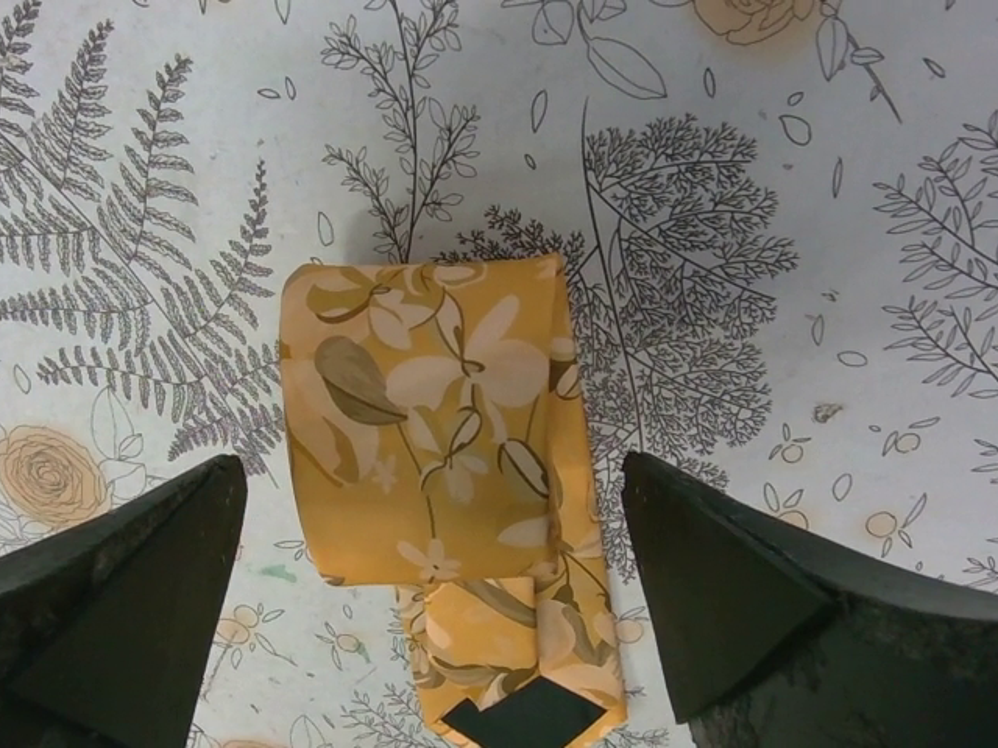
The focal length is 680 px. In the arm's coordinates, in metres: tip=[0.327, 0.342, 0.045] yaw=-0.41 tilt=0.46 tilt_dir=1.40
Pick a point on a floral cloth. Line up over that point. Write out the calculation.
Floral cloth: at (431, 374)
Spot straight below the gripper: (431, 464)
Gap right in the image ≈ 0.002 m
Gap up in the image ≈ 0.026 m
Image right, in the arm's axes = (cos(yaw), sin(yaw)) = (cos(-0.41), sin(-0.41)) = (0.917, -0.399)
Image up, in the arm's axes = (-sin(yaw), cos(yaw)) = (0.399, 0.917)
Move = gap right · image right + gap up · image up = 0.002 · (0.917, -0.399) + 0.026 · (0.399, 0.917) = (0.012, 0.023) m
Target = tip + move = (0.327, 0.342) + (0.012, 0.023) = (0.339, 0.365) m
Length of the move = √(0.012² + 0.023²) = 0.026 m
Lined up already (within 0.02 m)? 0.026 ≥ 0.02, so no
